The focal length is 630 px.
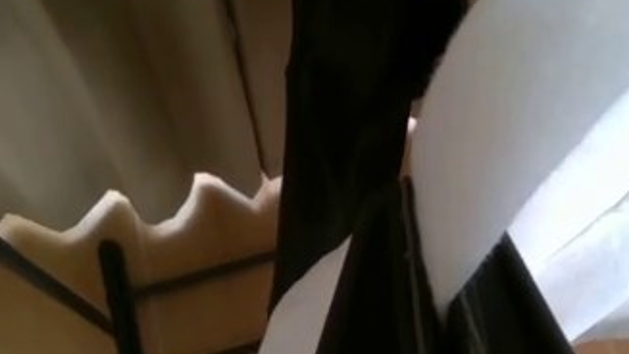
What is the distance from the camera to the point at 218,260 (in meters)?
1.279

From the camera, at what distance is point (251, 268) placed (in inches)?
50.09

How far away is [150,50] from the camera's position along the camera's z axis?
905 mm

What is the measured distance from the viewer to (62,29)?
78.5 cm

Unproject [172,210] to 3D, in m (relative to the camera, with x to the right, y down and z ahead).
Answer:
(-0.284, 0.070, 1.295)

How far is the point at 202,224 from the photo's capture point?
131.8 cm

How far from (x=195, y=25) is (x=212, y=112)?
0.217 metres

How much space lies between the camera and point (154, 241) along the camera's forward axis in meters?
1.306

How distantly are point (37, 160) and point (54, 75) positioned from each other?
0.718ft

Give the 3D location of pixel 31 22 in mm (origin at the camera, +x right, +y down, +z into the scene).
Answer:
(-319, -174, 757)

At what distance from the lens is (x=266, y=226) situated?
1.305 metres

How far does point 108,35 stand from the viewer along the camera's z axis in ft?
2.721

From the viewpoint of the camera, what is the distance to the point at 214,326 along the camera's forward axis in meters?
1.220

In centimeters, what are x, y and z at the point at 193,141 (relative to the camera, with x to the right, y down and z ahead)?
(-21.1, -6.1, 113.7)
